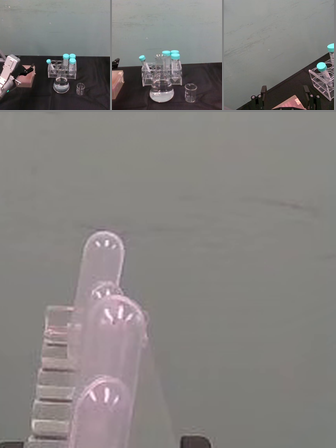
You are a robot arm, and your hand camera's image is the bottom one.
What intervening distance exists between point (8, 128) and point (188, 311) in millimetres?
301

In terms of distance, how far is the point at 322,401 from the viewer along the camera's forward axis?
81.3 centimetres

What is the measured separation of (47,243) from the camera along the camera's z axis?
709 millimetres

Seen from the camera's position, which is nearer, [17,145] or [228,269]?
[17,145]

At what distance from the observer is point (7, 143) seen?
665 mm

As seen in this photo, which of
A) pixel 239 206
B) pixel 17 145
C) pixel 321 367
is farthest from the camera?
pixel 321 367

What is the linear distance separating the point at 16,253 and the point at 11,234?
0.077ft

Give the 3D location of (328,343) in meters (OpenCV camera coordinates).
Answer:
(0.191, 0.077, 0.785)

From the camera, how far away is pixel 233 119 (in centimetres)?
69.0

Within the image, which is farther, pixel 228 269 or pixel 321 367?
pixel 321 367

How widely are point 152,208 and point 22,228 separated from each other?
0.152 metres

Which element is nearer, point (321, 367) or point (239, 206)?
point (239, 206)

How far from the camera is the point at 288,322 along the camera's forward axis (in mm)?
770

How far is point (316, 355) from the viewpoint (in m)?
0.789

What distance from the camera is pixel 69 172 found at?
68.4 centimetres

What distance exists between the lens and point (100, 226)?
2.324ft

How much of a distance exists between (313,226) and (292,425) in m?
0.261

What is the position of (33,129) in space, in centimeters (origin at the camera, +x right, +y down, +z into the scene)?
(-14.9, -16.7, 66.4)

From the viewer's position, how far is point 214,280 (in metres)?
0.743

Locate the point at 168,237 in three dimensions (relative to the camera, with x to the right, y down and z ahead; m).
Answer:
(-0.002, -0.049, 0.721)

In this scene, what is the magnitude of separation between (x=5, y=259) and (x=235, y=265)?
27.0 cm

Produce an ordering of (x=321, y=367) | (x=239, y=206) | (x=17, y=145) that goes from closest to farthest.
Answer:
(x=17, y=145), (x=239, y=206), (x=321, y=367)

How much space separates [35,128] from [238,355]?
1.201 ft
